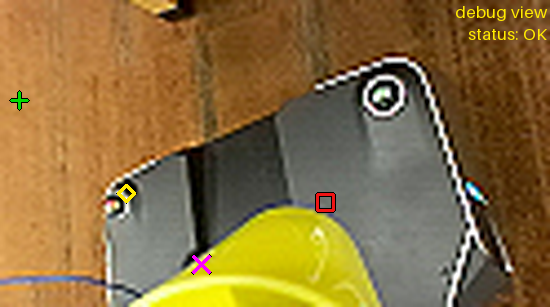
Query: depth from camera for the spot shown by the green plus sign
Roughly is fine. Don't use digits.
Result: fifty-eight inches
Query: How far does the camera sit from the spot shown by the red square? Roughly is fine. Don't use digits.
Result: twenty inches
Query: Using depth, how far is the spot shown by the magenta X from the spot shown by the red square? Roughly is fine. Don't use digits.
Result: fifteen inches
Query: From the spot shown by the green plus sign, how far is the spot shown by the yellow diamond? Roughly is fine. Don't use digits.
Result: thirty-eight inches
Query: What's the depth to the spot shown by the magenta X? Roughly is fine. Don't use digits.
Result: five inches
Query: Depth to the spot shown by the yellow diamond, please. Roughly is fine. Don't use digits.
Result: thirty inches
